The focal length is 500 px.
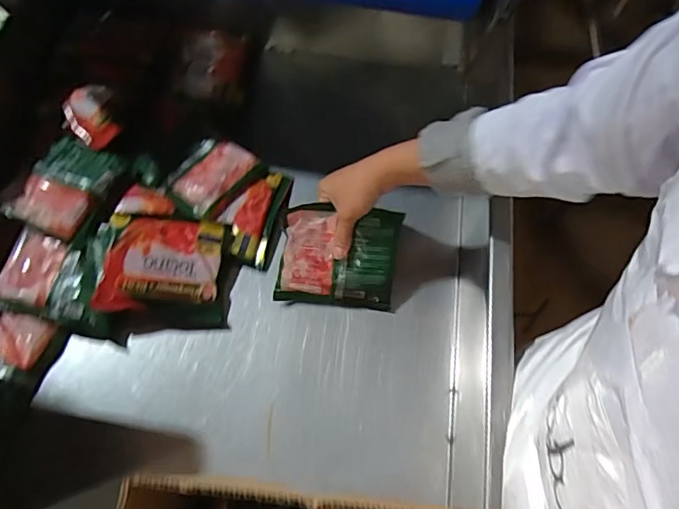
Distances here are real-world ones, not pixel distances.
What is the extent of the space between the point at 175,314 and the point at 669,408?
20.94 inches

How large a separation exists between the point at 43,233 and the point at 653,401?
64.5 cm

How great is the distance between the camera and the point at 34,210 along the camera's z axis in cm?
60.9

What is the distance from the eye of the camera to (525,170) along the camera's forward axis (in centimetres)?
43.7

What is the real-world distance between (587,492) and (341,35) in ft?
2.367

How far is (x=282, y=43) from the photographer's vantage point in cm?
78.7

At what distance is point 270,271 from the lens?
648 millimetres

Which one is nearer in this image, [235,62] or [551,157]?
[551,157]

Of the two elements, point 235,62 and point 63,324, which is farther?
point 235,62

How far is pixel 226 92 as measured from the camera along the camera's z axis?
2.431 ft

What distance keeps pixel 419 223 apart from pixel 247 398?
1.141 ft

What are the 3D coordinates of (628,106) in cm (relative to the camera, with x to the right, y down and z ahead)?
(18.8, -9.6, 32.5)

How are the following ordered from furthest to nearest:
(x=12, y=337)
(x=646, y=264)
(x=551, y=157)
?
(x=12, y=337)
(x=551, y=157)
(x=646, y=264)

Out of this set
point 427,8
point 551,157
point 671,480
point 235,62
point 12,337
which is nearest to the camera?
point 671,480

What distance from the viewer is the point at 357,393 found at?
2.051ft

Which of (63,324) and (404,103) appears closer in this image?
(63,324)

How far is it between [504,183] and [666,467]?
0.323m

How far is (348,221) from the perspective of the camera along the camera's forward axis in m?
0.569

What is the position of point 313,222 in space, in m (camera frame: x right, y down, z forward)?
(-0.031, -0.039, 0.598)

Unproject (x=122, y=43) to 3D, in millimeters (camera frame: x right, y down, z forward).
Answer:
(-327, -319, 753)

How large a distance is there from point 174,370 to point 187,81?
40.5 cm

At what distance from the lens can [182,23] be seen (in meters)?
0.760

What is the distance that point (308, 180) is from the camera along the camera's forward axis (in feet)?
2.368
